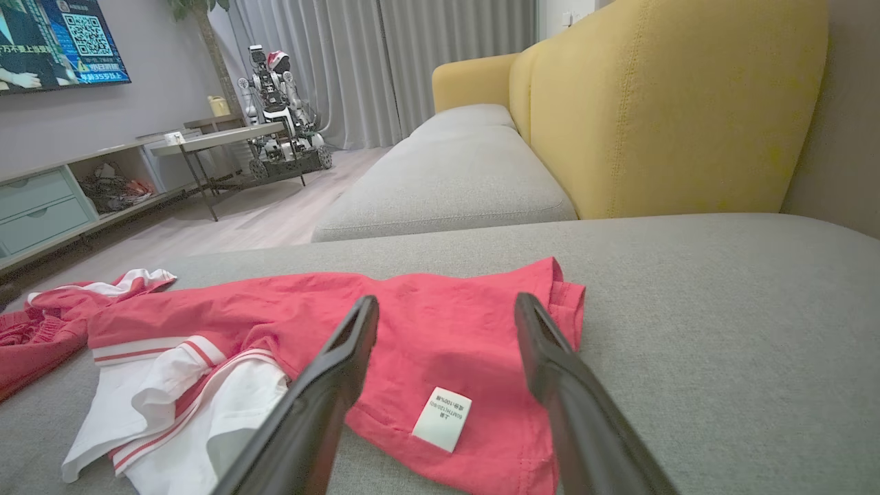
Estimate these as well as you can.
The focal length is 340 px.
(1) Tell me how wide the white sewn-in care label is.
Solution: 25 millimeters
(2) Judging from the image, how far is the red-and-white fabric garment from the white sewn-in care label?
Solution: 68 millimeters
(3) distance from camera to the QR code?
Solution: 2016 millimeters
